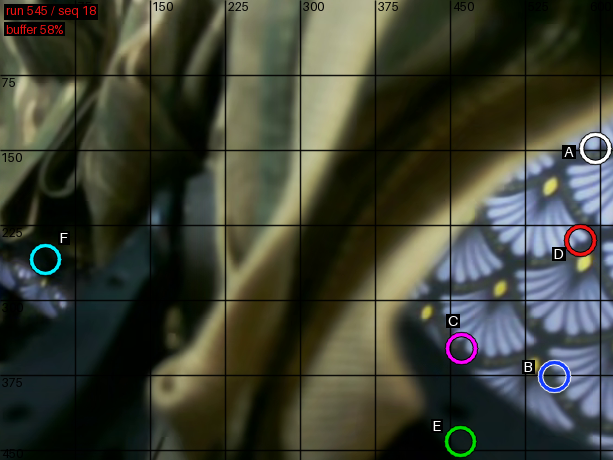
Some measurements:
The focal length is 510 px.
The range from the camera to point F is 27.0 cm.
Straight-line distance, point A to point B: 8.1 cm.
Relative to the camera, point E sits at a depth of 5.9 cm.
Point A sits 19.0 cm from the camera.
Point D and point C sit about 5.6 cm from each other.
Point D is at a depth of 19.0 cm.
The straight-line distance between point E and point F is 26.8 cm.
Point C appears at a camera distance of 19.9 cm.
